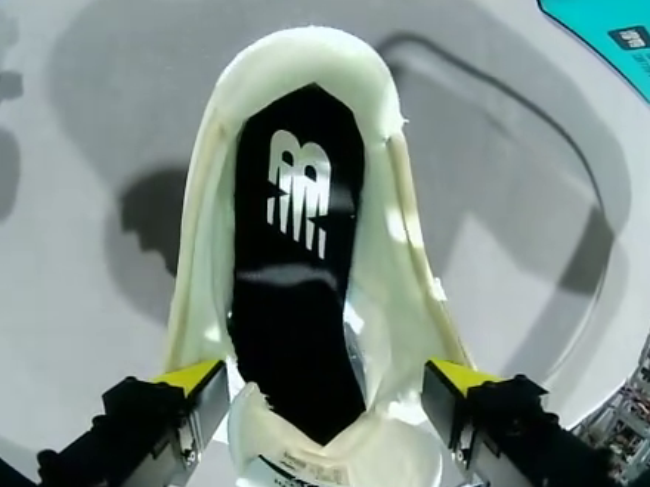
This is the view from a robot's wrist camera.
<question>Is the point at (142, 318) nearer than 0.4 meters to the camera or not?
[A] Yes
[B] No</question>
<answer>A</answer>
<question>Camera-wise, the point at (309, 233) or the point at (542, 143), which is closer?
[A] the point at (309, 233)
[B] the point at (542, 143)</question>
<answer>A</answer>
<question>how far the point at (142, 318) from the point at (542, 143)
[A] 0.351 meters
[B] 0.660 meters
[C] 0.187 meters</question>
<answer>A</answer>
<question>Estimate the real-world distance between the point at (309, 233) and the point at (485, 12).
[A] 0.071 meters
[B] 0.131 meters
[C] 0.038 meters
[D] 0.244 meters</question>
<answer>D</answer>
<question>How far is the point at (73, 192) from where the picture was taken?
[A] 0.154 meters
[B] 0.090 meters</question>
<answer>A</answer>
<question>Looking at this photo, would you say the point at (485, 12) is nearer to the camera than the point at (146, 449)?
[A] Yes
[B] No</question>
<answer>B</answer>
